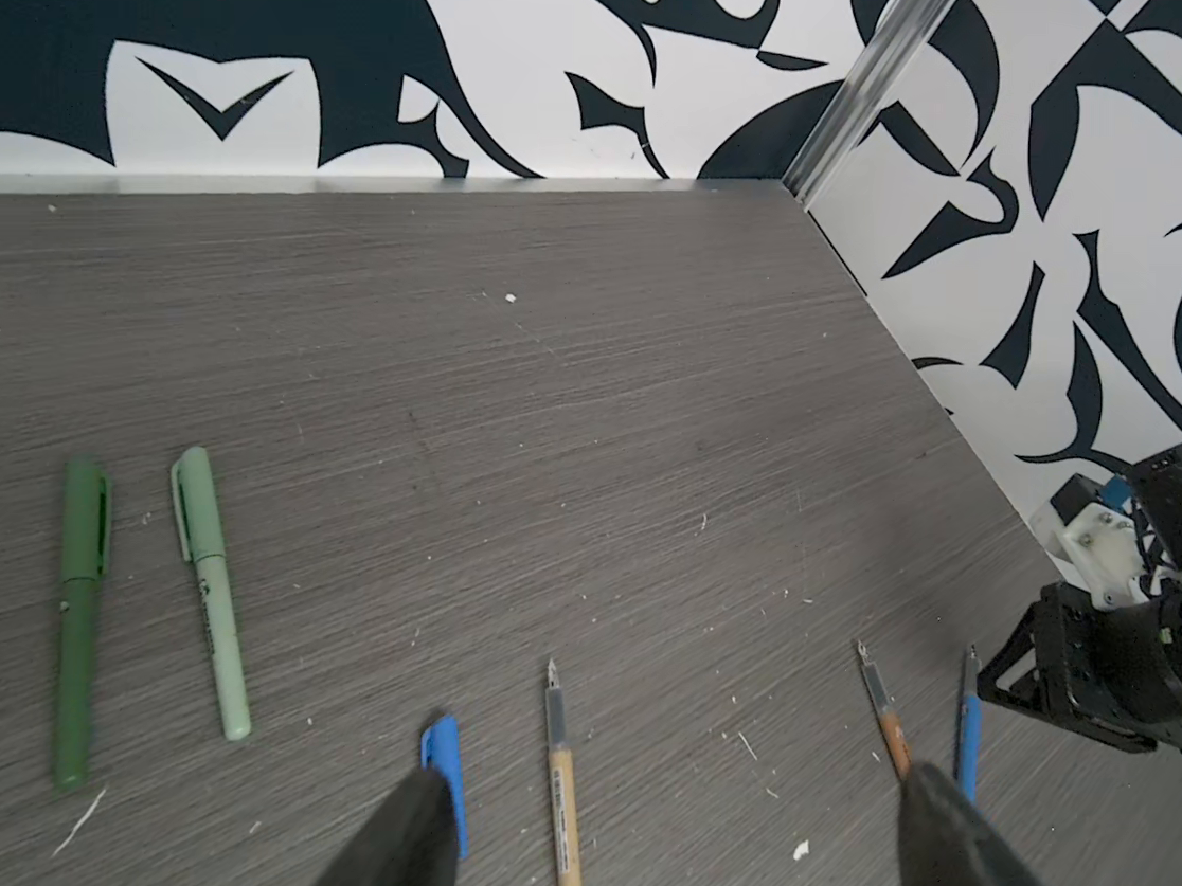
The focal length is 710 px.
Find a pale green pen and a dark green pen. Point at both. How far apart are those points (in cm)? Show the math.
Pale green pen: pixel (210, 590), depth ≈ 33.3 cm
Dark green pen: pixel (77, 635), depth ≈ 30.5 cm
Offset in the image plane ≈ 4.1 cm
Depth offset = 33.3 - 30.5 = 2.8 cm
Total distance = sqrt(offset in the image plane^2 + depth offset^2) = sqrt(4.1^2 + 2.8^2) = 5.0 cm
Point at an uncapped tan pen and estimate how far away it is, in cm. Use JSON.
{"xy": [565, 810], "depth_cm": 34.9}
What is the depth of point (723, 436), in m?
0.552
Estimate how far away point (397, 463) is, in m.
0.422
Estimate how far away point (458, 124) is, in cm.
57.3
